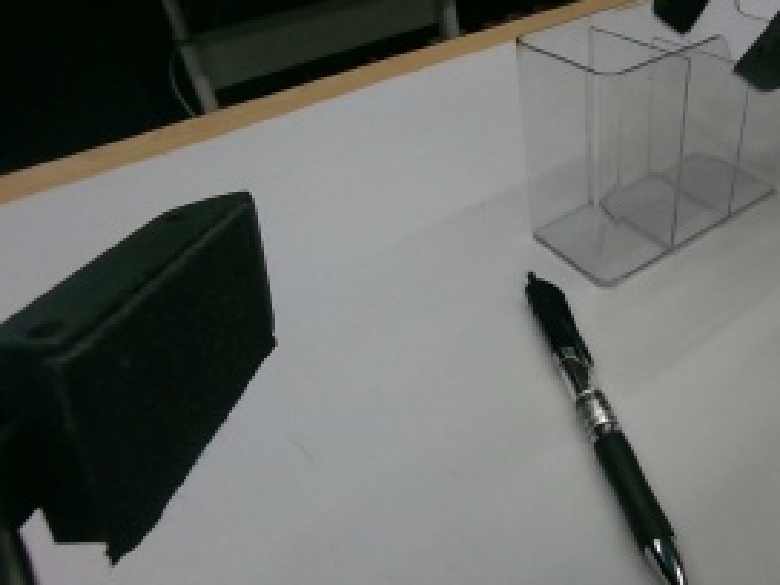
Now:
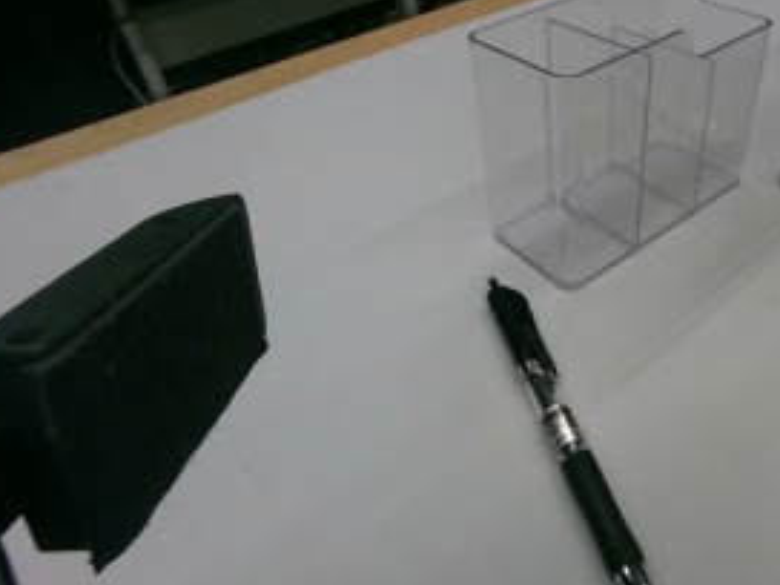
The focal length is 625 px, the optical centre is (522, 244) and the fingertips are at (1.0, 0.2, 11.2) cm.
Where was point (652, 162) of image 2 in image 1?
[688, 170]
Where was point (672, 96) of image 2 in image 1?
[709, 103]
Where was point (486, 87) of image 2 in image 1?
[530, 87]
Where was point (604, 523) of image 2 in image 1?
[635, 499]
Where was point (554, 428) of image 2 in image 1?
[588, 411]
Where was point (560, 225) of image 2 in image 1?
[598, 227]
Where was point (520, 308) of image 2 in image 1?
[557, 301]
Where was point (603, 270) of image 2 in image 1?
[638, 270]
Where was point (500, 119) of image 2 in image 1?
[543, 118]
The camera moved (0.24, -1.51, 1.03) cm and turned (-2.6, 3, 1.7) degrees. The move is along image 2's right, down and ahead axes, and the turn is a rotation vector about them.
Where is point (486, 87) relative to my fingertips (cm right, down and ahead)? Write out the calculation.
In image 1: (530, 87)
Lens distortion: small
Without the rotation = (530, 87) rotated by (2.6, -3, -1.7) degrees = (492, 57)
Shift in y = 57 - 87 = -30 px
Pixels from centre = 57 - 244 = -187 px
Depth = (focal length · move down - pixels from centre · move ahead) / shift = (625 · (-1.51) - (-187) · 1.03) / (-30) = (-943.75 - (-192.61)) / (-30) = -751.14 / (-30) = 25.0 cm
Right of the camera = (x - centre x) · depth / focal length = (486 - 522) · 25.0 / 625 = -1.4 cm
Down from the camera = (y - centre y) · depth / focal length = (87 - 244) · 25.0 / 625 = -6.3 cm
From the fingertips = (right, down, depth) - fingertips = (-1.4, -6.3, 25.0) - (1.0, 0.2, 11.2) = (-2.4, -6.5, 13.8) cm
If I closed now, would that point be between the fingertips? no
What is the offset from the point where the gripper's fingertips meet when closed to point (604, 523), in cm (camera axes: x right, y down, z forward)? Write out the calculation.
In image 1: (635, 499)
Lens distortion: small
Without the rotation = (635, 499) rotated by (2.6, -3, -1.7) degrees = (607, 462)
Shift in y = 462 - 523 = -61 px
Pixels from centre = 462 - 244 = 218 px
Depth = (focal length · move down - pixels from centre · move ahead) / shift = (625 · (-1.51) - 218 · 1.03) / (-61) = (-943.75 - 224.54) / (-61) = -1168.29 / (-61) = 19.2 cm
Right of the camera = (x - centre x) · depth / focal length = (604 - 522) · 19.2 / 625 = 2.5 cm
Down from the camera = (y - centre y) · depth / focal length = (523 - 244) · 19.2 / 625 = 8.6 cm
From the fingertips = (right, down, depth) - fingertips = (2.5, 8.6, 19.2) - (1.0, 0.2, 11.2) = (1.5, 8.4, 8.0) cm
If I closed now, would that point be between the fingertips? no
